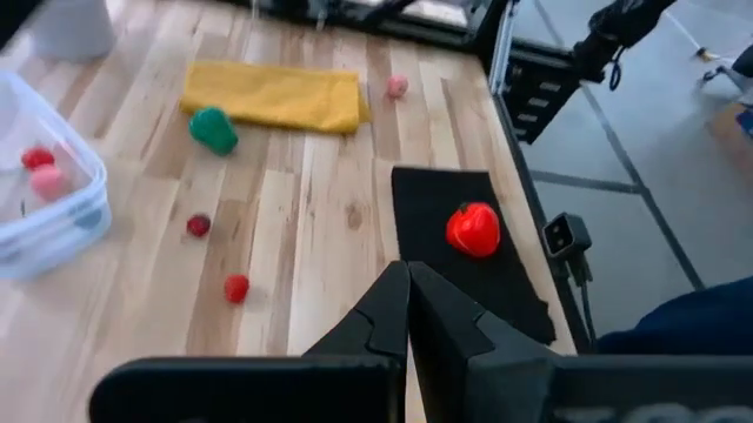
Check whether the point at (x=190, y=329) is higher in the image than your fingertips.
No
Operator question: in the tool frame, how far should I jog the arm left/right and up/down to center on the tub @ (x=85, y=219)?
10.2 inches left and 2.3 inches down
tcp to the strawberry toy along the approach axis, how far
11.7 inches
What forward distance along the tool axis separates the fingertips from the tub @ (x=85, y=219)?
8.0 inches
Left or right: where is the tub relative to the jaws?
Left
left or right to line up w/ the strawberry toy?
Right
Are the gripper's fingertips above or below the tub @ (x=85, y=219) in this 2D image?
Below
